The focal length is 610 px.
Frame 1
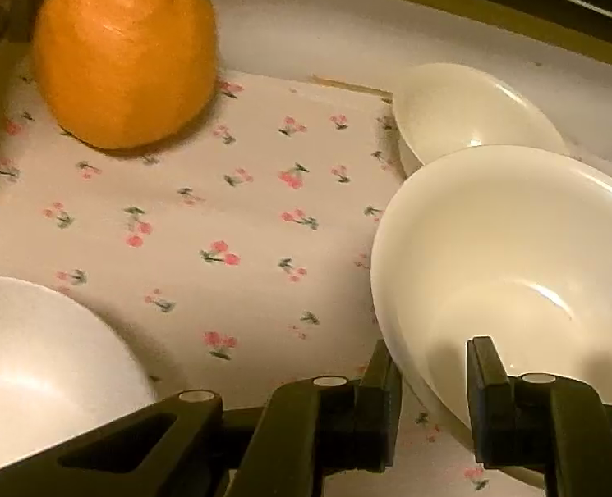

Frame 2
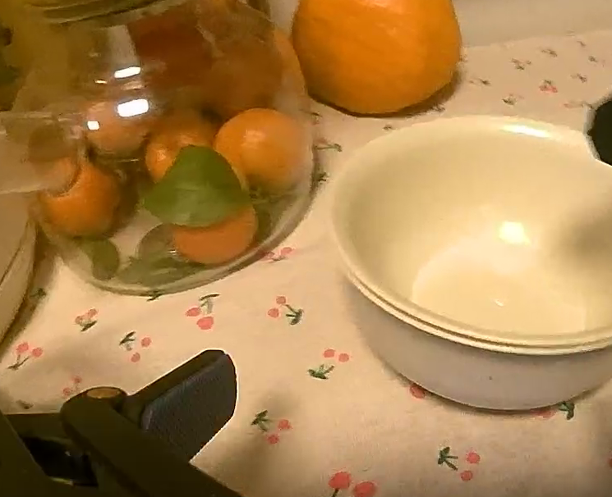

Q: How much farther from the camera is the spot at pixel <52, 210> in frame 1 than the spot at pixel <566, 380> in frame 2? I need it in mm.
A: 102 millimetres
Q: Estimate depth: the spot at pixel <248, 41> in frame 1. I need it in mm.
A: 352 millimetres
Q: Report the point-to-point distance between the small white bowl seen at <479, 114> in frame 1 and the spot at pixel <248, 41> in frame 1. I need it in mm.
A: 147 millimetres
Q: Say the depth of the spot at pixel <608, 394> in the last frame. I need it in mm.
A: 176 millimetres
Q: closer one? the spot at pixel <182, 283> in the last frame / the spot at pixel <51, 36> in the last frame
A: the spot at pixel <51, 36> in the last frame
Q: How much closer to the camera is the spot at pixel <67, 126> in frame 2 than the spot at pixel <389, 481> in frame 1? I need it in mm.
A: 39 millimetres
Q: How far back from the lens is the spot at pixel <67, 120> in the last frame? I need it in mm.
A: 199 millimetres
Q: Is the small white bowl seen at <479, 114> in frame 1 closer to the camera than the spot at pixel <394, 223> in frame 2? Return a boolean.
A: false
